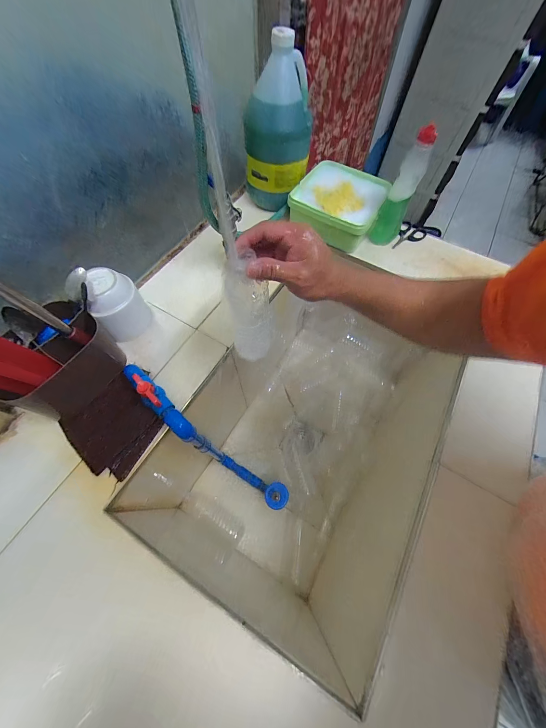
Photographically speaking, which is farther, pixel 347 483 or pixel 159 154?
pixel 347 483

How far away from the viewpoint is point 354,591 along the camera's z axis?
53.7 centimetres

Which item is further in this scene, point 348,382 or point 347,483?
point 348,382

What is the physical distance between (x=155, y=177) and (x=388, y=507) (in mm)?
841

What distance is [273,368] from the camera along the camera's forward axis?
901mm

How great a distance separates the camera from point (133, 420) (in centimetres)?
44.6

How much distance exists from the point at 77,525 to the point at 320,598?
1.507ft

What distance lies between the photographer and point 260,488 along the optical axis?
2.422ft

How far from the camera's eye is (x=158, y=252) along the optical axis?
60.2cm

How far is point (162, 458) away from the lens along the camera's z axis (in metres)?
0.733

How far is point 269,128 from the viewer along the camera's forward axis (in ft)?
1.830

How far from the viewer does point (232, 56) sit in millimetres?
564

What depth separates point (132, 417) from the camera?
1.469 feet

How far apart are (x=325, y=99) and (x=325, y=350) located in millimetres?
767

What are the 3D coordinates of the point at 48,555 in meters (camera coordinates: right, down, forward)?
(-0.302, 0.259, 0.374)

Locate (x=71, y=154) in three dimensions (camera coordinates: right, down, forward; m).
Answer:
(-0.280, -0.291, 0.374)

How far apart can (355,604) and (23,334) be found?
71.5cm

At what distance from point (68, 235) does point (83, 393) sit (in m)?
0.255

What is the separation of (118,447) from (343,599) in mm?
502

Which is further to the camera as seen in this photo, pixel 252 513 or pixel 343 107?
pixel 343 107

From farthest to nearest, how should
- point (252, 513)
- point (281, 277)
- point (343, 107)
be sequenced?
point (343, 107)
point (252, 513)
point (281, 277)

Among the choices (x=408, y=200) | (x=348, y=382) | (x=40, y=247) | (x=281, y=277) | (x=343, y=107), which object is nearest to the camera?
(x=281, y=277)

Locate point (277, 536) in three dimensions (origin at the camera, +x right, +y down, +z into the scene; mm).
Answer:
(13, 434, 691)
